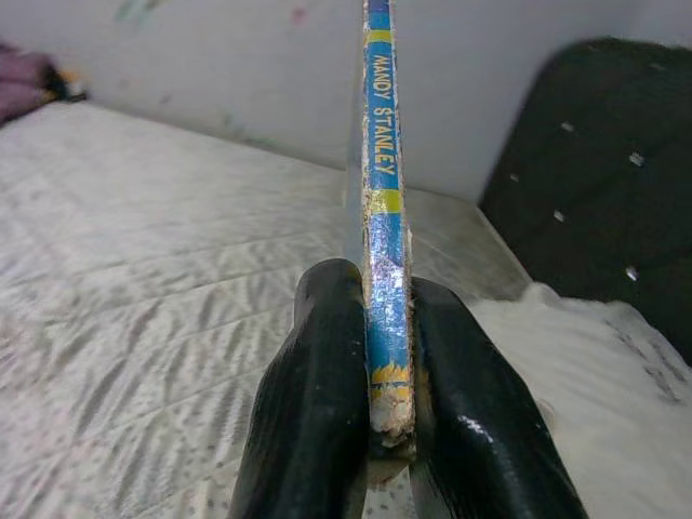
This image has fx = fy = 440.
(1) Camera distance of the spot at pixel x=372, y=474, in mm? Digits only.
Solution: 76
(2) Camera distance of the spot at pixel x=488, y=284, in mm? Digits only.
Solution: 977
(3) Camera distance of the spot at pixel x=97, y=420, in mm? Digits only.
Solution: 469
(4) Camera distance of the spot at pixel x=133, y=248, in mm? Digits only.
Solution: 743
